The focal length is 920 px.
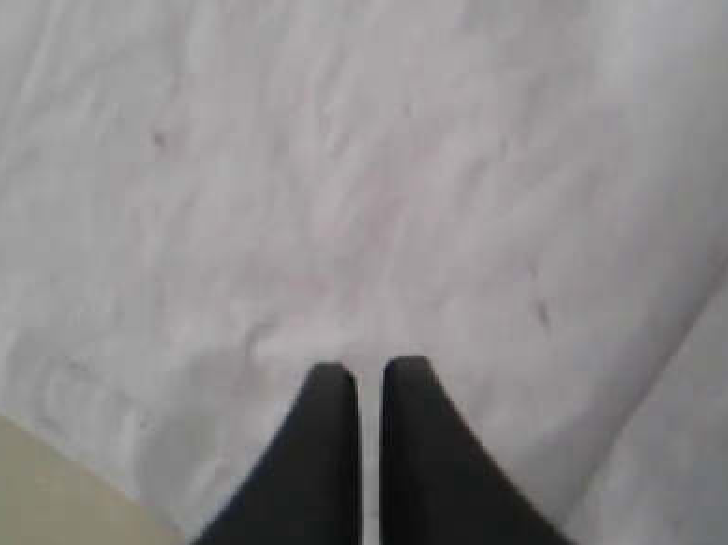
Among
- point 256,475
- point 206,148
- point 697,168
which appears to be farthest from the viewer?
point 206,148

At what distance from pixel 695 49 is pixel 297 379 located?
0.417 feet

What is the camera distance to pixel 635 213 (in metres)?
0.21

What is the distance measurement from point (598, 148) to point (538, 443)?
0.07 meters

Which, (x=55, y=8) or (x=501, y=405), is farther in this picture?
(x=55, y=8)

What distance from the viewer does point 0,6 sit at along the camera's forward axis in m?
0.30

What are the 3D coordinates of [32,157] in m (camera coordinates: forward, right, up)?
(0.285, -0.103, 0.036)

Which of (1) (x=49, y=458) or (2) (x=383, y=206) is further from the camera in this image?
(1) (x=49, y=458)

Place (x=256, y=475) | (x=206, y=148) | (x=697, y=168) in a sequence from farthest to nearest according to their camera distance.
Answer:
1. (x=206, y=148)
2. (x=697, y=168)
3. (x=256, y=475)

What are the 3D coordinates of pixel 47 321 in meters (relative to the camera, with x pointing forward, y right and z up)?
(0.281, -0.095, -0.015)

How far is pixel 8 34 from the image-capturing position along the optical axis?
0.29m

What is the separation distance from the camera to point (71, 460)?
278mm

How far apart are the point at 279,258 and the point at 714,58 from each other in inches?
4.66

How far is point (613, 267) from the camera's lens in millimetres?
210

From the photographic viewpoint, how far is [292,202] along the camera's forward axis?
0.25m

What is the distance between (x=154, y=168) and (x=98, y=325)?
4.9 centimetres

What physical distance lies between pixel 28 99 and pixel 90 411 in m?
0.10

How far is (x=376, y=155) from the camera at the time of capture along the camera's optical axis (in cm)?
23.5

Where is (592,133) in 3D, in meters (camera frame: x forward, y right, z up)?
(0.212, 0.053, 0.032)

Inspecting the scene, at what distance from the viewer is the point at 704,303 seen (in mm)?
202

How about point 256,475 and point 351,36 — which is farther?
point 351,36

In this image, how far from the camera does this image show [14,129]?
290mm

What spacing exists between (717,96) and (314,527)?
15.6cm
